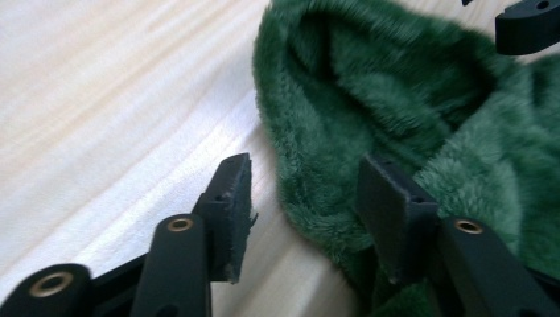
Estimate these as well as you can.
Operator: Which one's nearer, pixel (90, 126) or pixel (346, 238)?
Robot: pixel (346, 238)
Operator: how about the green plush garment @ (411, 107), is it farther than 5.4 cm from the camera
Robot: Yes
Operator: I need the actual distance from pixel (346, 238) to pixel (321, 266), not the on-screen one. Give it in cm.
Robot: 2.7
